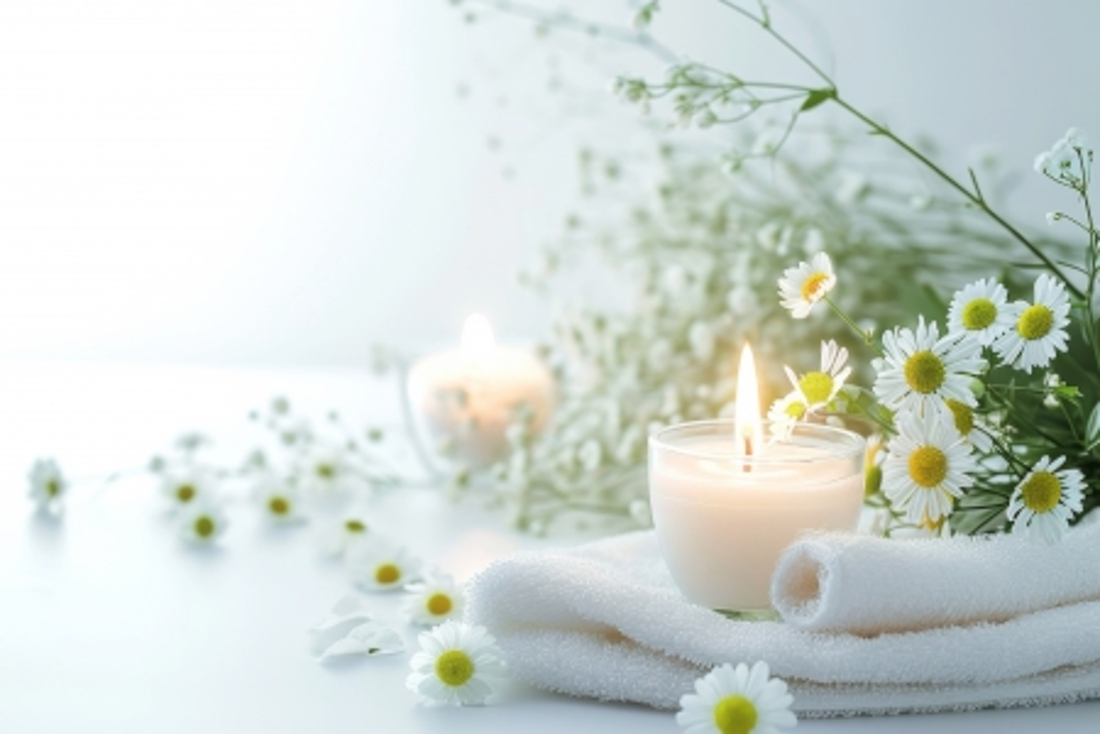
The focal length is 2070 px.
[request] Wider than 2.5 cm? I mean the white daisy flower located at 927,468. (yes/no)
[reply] Yes
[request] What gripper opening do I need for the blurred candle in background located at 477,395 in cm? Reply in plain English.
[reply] 6.7 cm
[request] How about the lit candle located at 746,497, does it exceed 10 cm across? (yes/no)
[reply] No
